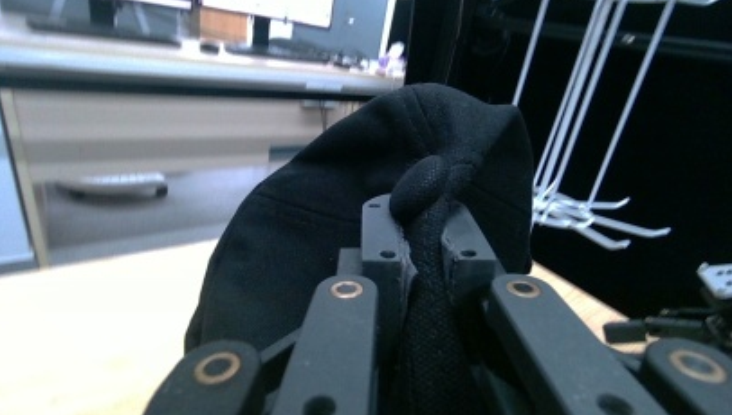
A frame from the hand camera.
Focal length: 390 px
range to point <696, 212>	102.8 centimeters.
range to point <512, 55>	118.7 centimeters.
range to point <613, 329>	43.0 centimeters.
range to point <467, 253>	8.6 centimeters.
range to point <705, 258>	102.8 centimeters.
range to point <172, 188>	193.9 centimeters.
